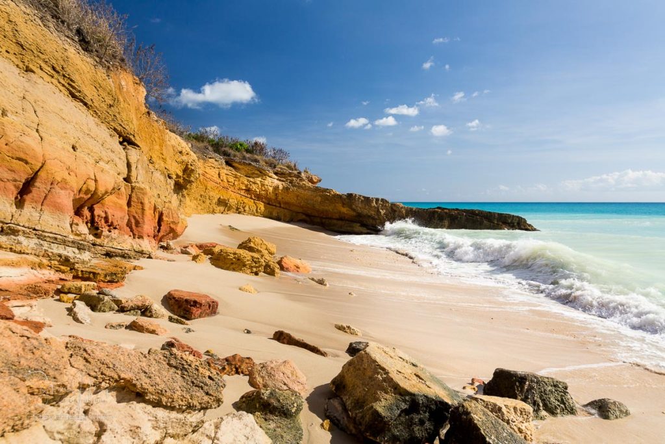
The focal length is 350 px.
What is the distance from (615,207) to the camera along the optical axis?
252 feet

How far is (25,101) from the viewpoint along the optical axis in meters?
4.16

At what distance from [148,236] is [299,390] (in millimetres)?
4838

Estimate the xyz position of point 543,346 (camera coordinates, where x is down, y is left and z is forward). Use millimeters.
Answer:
(1673, -2851, 4770)

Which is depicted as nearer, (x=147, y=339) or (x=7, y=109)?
(x=147, y=339)

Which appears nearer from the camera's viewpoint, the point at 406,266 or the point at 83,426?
the point at 83,426

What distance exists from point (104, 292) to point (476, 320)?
5.14 m

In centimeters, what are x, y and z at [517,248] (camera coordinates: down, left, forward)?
(81, -563, 1078)

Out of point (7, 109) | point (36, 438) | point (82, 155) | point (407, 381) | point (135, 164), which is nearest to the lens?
point (36, 438)

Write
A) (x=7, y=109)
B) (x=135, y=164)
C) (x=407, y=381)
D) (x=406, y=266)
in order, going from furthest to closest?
(x=406, y=266), (x=135, y=164), (x=7, y=109), (x=407, y=381)

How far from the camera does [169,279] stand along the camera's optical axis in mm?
4695

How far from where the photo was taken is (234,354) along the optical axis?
2.78 meters

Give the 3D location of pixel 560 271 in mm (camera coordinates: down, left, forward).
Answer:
(1174, -5431, 8414)

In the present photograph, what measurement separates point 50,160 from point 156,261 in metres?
1.99

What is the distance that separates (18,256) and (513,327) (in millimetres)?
6390

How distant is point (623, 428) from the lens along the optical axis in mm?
2883

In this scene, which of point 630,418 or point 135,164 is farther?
point 135,164

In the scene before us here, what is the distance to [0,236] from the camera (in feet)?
11.9

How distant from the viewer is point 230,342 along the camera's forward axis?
10.6 ft

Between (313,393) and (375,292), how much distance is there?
4369 millimetres

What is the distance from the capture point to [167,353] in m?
2.18

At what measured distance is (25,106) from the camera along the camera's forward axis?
4133 mm

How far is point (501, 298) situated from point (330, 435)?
5.91 meters
